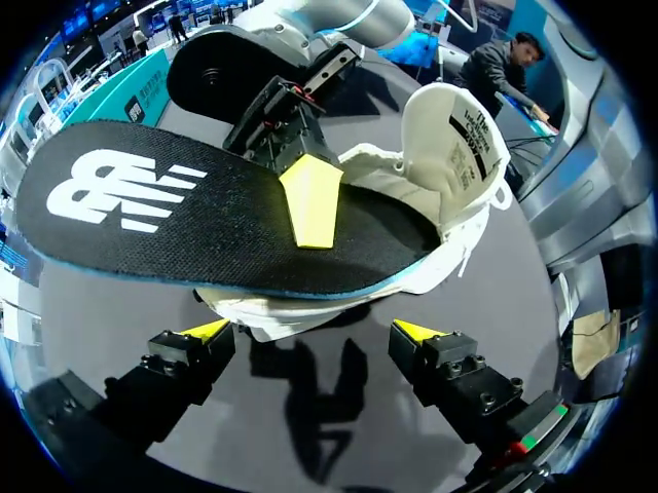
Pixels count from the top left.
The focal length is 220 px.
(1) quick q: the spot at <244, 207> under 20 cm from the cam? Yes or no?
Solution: yes
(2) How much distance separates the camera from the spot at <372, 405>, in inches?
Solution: roughly 6.0 in
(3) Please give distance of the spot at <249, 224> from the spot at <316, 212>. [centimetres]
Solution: roughly 2.9 cm
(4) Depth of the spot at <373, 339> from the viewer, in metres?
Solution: roughly 0.177 m
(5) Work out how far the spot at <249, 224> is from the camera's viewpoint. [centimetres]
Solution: roughly 7.8 cm
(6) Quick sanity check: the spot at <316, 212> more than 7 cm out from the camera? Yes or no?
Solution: yes
